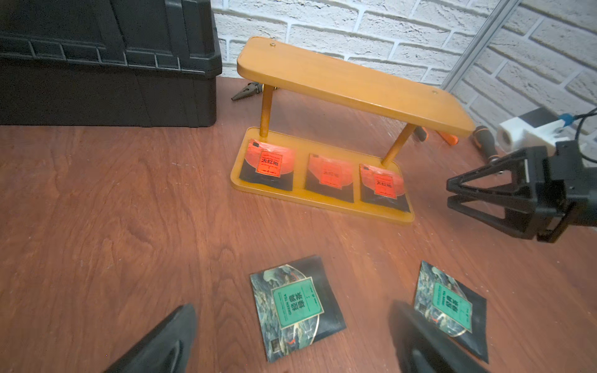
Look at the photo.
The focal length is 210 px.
Along the tool's pointing axis, how far past the tip is the green-fronted square sachet near column 297, row 302? -> 9.4 centimeters more.
